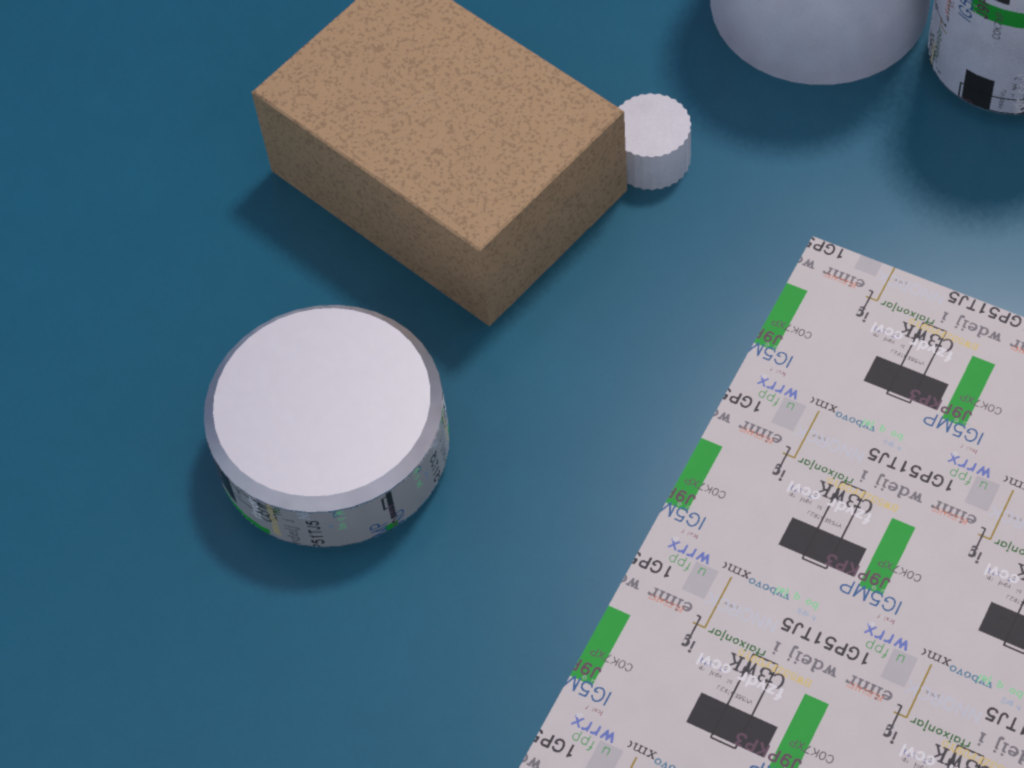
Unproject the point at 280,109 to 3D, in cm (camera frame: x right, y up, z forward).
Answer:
(-8.6, 10.2, 84.5)

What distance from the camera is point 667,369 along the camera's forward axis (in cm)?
83.6

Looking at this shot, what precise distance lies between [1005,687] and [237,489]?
0.27 m

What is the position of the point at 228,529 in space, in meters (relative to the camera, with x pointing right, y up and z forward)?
(-0.102, -0.052, 0.813)

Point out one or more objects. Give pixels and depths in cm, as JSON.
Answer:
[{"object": "can", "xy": [327, 425], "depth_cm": 79.2}, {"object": "cap", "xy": [656, 141], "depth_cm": 86.4}]

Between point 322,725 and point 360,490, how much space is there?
8.1cm

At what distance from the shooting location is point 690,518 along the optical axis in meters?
0.80

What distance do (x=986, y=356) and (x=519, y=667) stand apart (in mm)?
209

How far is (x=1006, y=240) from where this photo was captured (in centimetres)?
85.6

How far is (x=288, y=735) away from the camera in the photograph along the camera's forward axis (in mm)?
770

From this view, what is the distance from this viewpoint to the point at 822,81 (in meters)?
0.90

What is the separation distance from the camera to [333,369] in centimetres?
80.3

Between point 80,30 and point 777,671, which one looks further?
point 80,30

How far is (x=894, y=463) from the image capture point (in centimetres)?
80.9

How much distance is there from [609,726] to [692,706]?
1.14 inches

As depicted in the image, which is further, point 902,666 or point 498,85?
point 498,85

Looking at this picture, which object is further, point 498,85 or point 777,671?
point 498,85

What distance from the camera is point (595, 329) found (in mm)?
847
